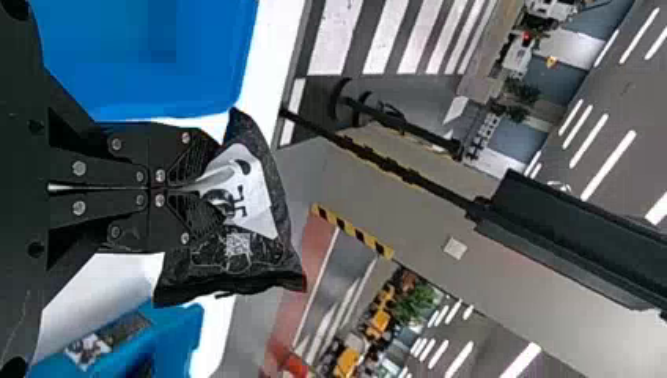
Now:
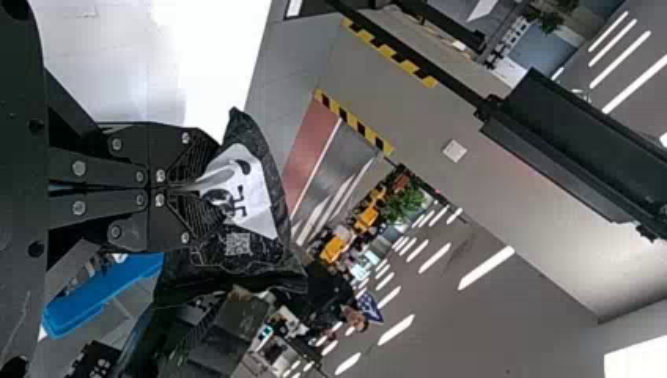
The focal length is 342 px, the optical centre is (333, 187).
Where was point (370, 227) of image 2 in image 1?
[383, 332]
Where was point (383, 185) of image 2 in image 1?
[390, 284]
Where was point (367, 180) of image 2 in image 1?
[372, 283]
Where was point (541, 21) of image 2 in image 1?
[509, 114]
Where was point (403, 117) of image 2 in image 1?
[399, 220]
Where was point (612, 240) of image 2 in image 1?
[642, 325]
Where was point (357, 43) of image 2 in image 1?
[346, 159]
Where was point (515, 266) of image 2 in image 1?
[545, 368]
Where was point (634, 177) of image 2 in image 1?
[637, 261]
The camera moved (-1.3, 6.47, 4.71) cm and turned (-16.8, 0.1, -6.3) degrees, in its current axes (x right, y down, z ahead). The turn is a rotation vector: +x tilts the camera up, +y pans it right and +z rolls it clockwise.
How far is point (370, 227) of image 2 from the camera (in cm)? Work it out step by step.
In image 1: (383, 332)
Lens distortion: small
Without the rotation = (383, 332) rotated by (16.8, -0.1, 6.3) degrees = (369, 228)
Disparity in x = 369 − 370 = -1 px, too small to triangulate
Estimated depth ≈ 761.2 cm
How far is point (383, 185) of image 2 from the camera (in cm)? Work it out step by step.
In image 1: (390, 284)
Lens distortion: small
Without the rotation = (390, 284) rotated by (16.8, -0.1, 6.3) degrees = (382, 187)
Disparity in y = 187 − 185 = 2 px, too small to triangulate
Estimated depth ≈ 733.0 cm
